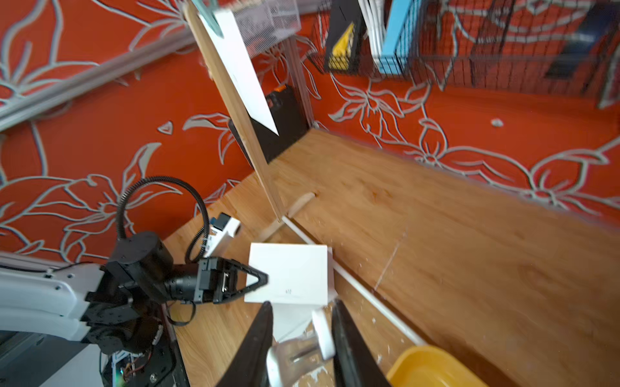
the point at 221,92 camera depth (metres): 0.35
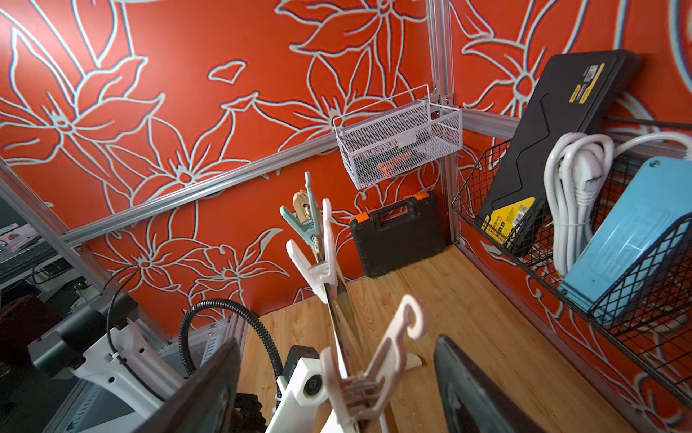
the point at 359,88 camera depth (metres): 0.59
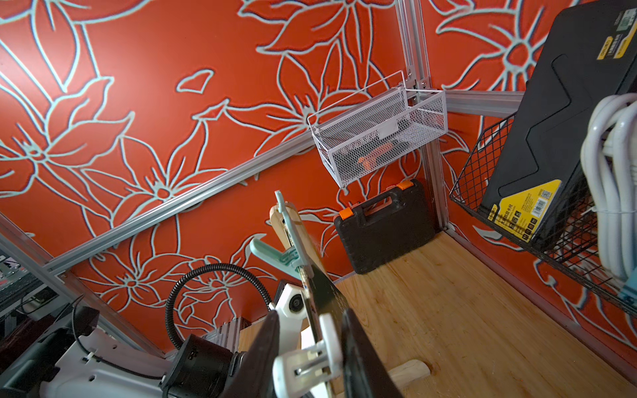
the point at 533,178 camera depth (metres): 0.27
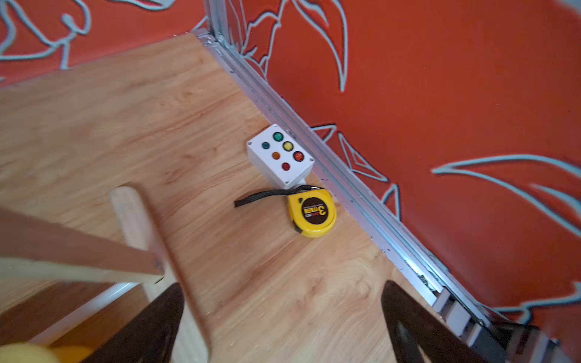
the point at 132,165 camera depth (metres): 0.29
